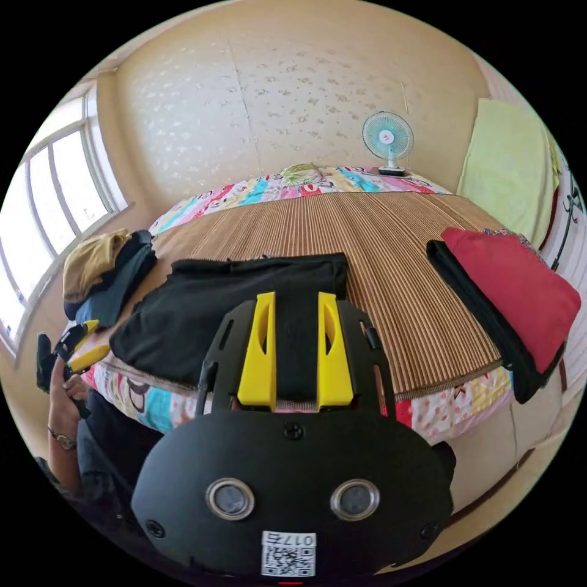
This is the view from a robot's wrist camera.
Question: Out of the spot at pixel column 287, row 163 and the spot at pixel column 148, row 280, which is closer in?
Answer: the spot at pixel column 148, row 280

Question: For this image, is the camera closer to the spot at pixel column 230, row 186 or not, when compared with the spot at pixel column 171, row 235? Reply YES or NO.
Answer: NO

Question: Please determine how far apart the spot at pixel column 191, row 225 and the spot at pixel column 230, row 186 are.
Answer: approximately 0.83 meters

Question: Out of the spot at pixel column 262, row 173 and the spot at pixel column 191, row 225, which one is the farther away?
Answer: the spot at pixel column 262, row 173

